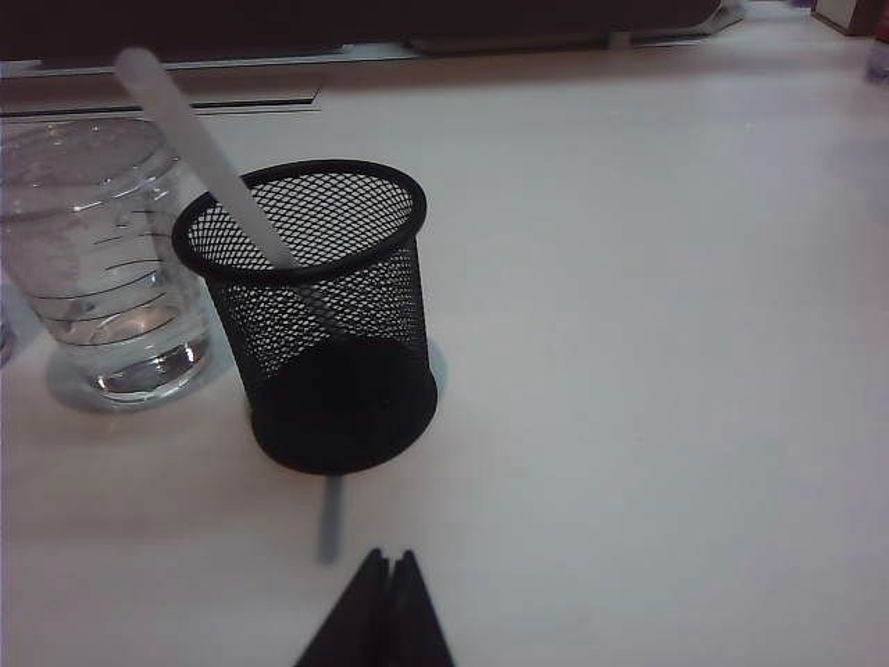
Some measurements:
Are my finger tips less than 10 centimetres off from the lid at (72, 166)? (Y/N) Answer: N.
